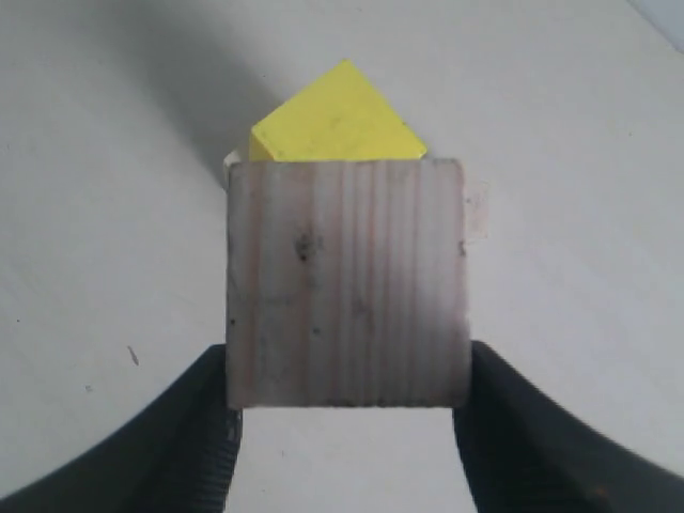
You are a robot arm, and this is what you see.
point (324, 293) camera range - 3.9 inches
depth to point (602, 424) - 14.9 inches
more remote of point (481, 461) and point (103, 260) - point (103, 260)
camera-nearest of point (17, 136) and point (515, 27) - point (17, 136)
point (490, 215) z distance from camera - 15.8 inches
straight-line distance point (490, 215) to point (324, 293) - 12.8 inches
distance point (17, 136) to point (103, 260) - 4.1 inches
